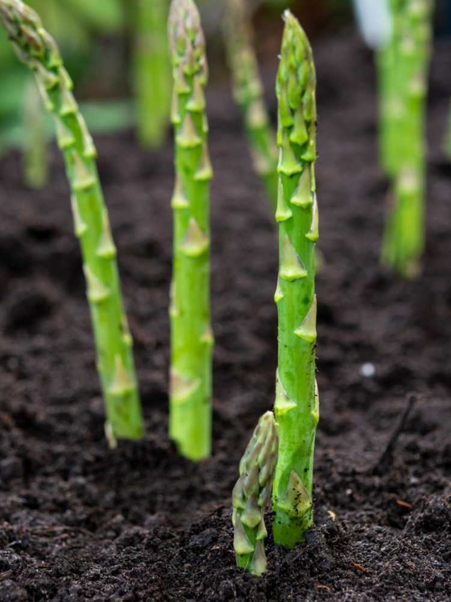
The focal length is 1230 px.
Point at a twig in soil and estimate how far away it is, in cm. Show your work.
Position in the image: (394, 438)
Edges: (378, 474), (415, 394)
Span in pixels = √((415 - 378)² + (474 - 394)²) = 88 px
True span ≈ 3.2 cm
Distance = focal length · true span / span in pixels = 1230 · 3.2 / 88 = 44.7 cm
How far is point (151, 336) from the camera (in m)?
0.596
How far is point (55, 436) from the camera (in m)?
0.506
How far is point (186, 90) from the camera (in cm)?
43.0
